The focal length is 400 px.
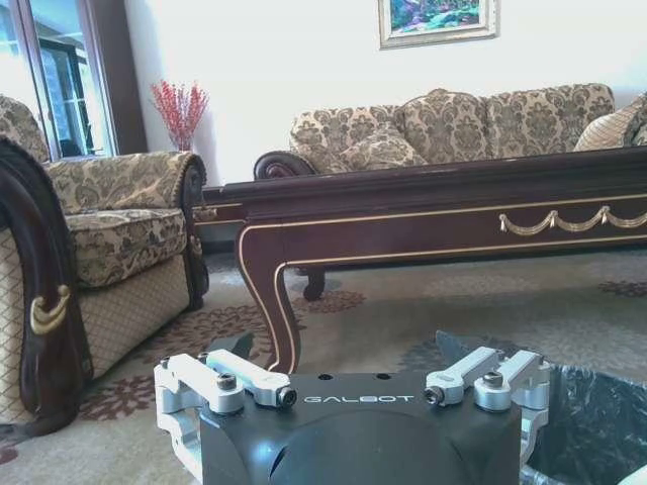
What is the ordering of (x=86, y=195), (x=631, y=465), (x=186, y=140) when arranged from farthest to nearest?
(x=186, y=140), (x=86, y=195), (x=631, y=465)

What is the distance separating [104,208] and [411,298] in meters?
1.238

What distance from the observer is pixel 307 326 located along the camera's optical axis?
1.380 m

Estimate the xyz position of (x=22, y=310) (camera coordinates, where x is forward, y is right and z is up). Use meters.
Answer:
(0.818, -0.627, -0.131)

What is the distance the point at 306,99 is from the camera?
286.2 centimetres

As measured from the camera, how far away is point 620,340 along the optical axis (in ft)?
3.503

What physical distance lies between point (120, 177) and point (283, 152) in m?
0.812

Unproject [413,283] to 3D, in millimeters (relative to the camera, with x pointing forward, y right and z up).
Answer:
(1794, 396, -161)

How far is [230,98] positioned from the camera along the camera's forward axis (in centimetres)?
289.8

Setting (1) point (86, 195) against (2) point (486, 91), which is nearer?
(1) point (86, 195)

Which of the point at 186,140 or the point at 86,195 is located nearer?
the point at 86,195

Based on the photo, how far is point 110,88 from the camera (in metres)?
2.582

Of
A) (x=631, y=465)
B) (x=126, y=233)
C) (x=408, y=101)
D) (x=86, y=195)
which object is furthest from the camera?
(x=408, y=101)

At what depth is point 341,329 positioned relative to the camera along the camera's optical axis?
132.3 centimetres

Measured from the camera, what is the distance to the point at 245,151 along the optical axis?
2959mm

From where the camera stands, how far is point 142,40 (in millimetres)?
2867

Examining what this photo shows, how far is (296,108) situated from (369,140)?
0.725m

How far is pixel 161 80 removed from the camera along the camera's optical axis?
2.909 m

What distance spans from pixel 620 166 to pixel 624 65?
2517mm

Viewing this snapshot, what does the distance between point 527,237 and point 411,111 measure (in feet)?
6.221

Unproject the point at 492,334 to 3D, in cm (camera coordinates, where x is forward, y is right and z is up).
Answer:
(117.9, 49.4, -25.9)

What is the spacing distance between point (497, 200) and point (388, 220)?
0.798 feet

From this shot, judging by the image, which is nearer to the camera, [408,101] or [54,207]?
[54,207]
